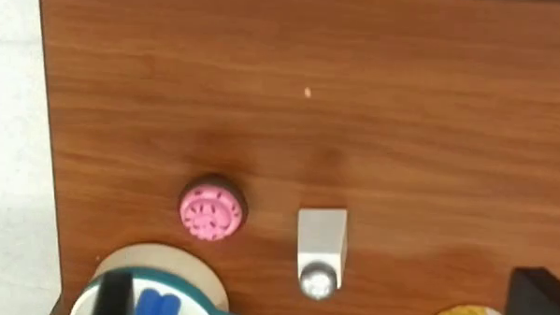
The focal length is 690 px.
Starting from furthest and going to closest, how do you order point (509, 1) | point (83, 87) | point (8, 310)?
point (8, 310) → point (83, 87) → point (509, 1)

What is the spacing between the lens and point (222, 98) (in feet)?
1.588

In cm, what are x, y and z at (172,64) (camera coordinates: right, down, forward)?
(-7.5, -6.4, 47.7)

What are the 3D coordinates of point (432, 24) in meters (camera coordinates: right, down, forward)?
(0.093, -0.081, 0.450)

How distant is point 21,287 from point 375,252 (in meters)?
1.241

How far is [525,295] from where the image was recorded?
15.9 centimetres

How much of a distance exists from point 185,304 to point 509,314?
38.6 centimetres

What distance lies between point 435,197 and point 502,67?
10.0 cm

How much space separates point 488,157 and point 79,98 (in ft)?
0.951

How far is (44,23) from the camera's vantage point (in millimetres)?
475

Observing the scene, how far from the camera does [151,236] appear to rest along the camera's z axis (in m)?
0.543

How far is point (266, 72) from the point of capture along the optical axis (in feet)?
1.551

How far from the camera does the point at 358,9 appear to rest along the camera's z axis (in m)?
0.450

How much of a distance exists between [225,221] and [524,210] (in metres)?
0.209

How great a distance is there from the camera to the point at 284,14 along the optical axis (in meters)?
0.455

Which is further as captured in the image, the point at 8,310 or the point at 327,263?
the point at 8,310

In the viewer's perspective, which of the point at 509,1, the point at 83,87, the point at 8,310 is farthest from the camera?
the point at 8,310

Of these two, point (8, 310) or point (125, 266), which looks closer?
point (125, 266)

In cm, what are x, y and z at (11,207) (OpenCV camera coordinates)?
(-58.5, 10.6, 144.0)

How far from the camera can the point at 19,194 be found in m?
1.422

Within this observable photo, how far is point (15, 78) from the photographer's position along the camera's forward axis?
4.255 ft

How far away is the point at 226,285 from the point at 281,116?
6.26 inches
